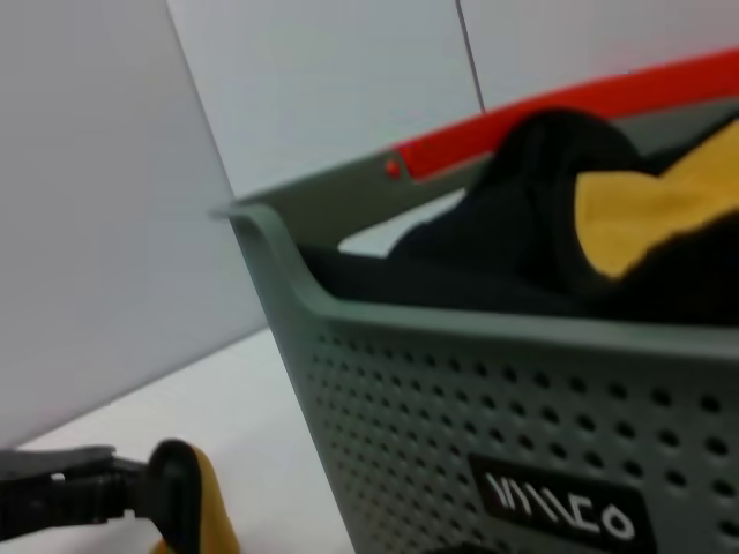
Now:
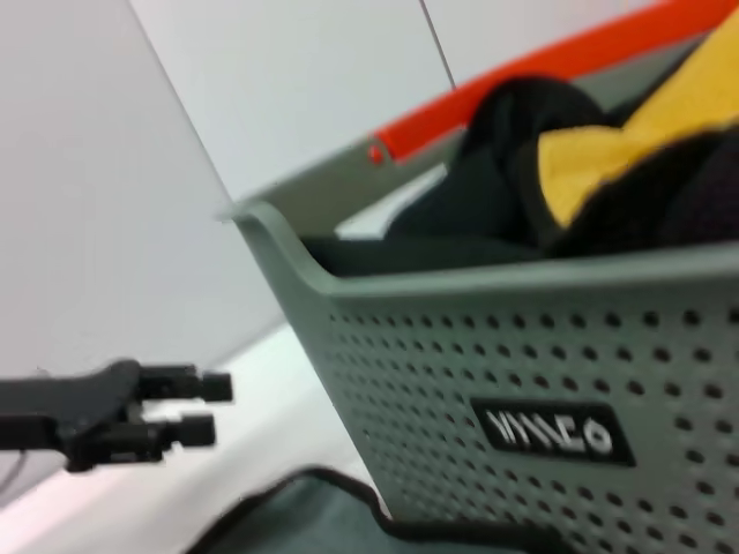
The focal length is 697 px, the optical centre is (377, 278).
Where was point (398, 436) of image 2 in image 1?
[378, 479]
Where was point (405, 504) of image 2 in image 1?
[374, 550]
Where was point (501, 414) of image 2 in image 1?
[503, 479]
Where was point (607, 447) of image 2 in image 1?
[628, 538]
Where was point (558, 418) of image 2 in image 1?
[572, 496]
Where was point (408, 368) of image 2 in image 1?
[400, 408]
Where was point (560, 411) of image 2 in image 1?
[576, 489]
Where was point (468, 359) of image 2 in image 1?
[473, 410]
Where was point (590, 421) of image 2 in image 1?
[611, 507]
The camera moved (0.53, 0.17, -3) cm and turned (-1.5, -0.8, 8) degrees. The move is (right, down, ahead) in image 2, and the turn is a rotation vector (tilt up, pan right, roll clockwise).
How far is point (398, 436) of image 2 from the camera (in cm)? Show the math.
In image 1: (378, 479)
Lens distortion: small
Without the rotation = (378, 479) rotated by (1.5, 0.8, -8) degrees = (414, 457)
Disparity in y = 457 - 436 = 21 px
Pixels from centre = 457 - 278 = 179 px
Depth = (focal length × move down - pixels from centre × move ahead) / disparity = (697 × 0.17 - 179 × (-3)) / 21 = (118.49 - (-537)) / 21 = 655.49 / 21 = 31.2 cm
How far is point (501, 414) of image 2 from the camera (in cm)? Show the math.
In image 1: (503, 479)
Lens distortion: small
Without the rotation = (503, 479) rotated by (1.5, 0.8, -8) degrees = (538, 440)
Disparity in x = 538 - 501 = 37 px
Pixels from centre = 538 - 377 = 161 px
Depth = (focal length × move right - pixels from centre × move ahead) / disparity = (697 × 0.53 - 161 × (-3)) / 37 = (369.41 - (-483)) / 37 = 852.41 / 37 = 23.0 cm
